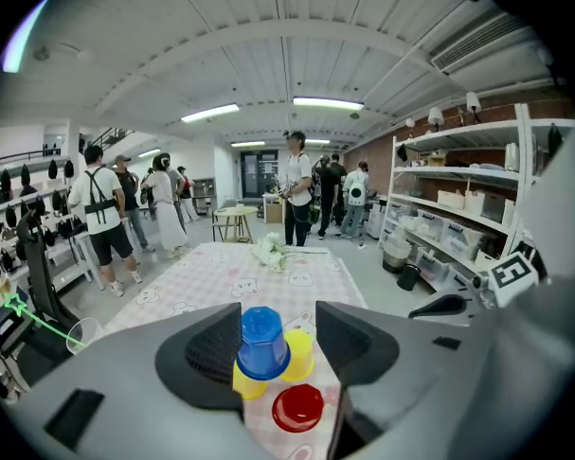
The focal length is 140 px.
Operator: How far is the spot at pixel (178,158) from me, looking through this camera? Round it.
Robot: That's 375 centimeters.
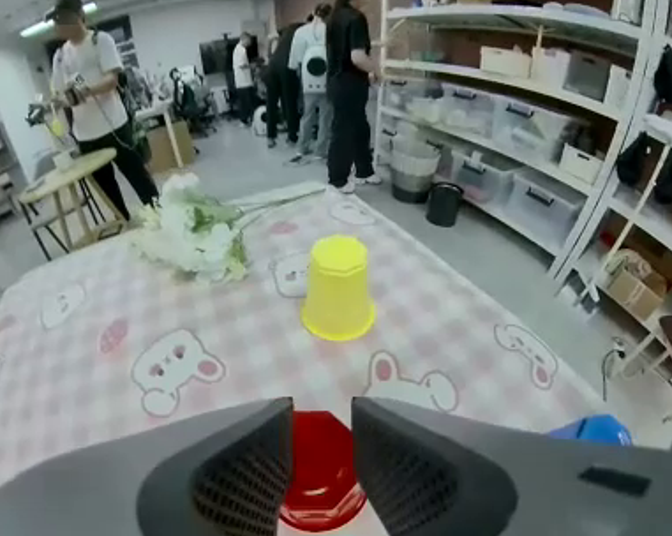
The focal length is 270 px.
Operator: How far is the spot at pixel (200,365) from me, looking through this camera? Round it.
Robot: That's 21 centimeters.
